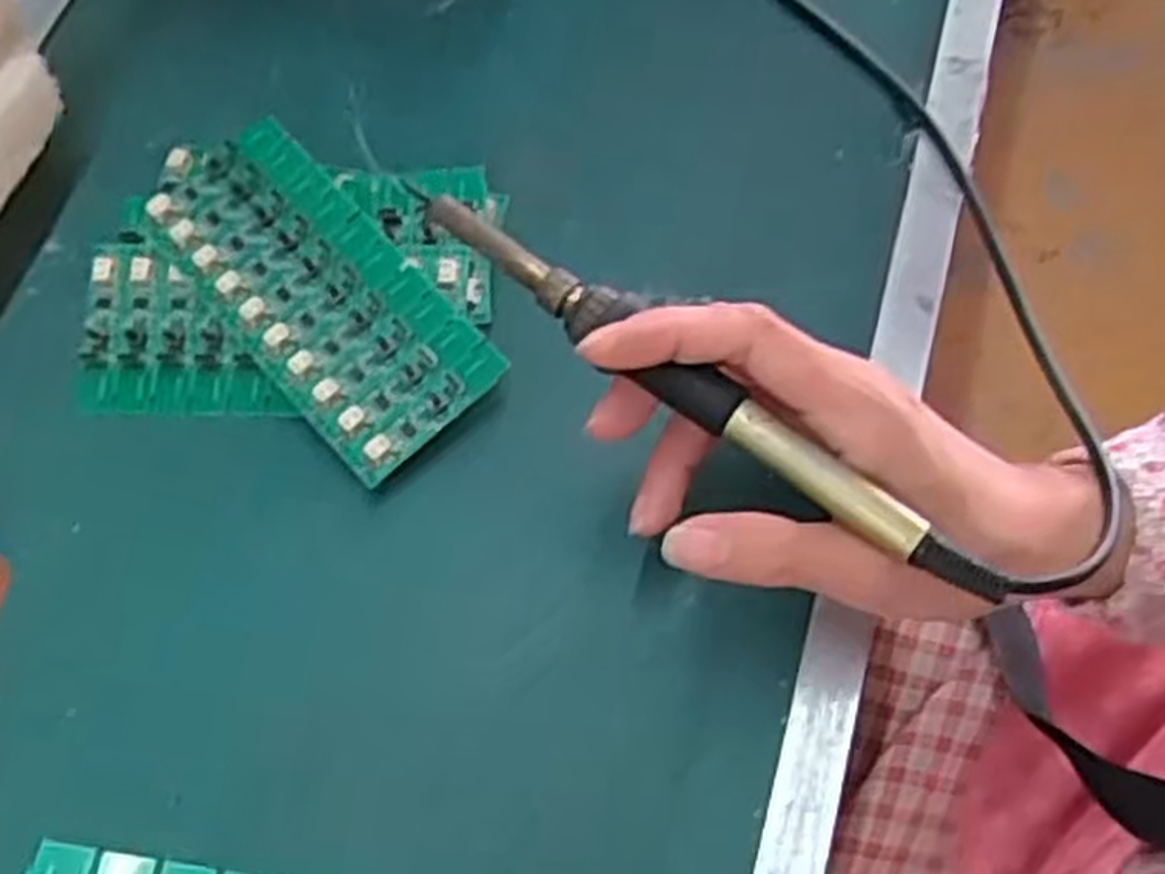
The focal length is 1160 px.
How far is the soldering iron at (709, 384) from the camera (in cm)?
32.7
